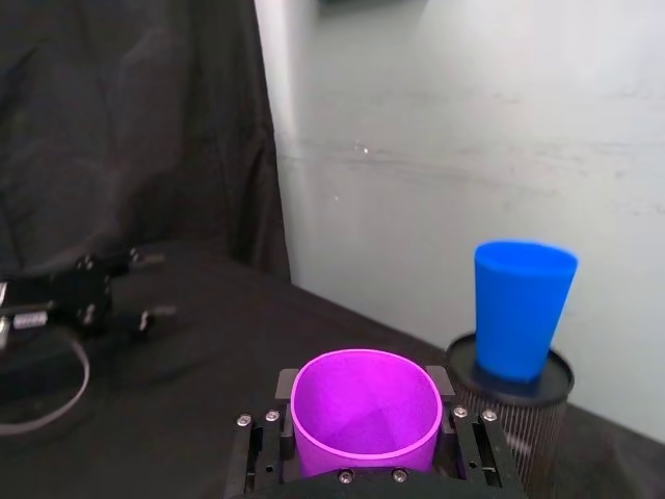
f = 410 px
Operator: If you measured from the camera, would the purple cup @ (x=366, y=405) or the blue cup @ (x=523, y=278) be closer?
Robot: The purple cup.
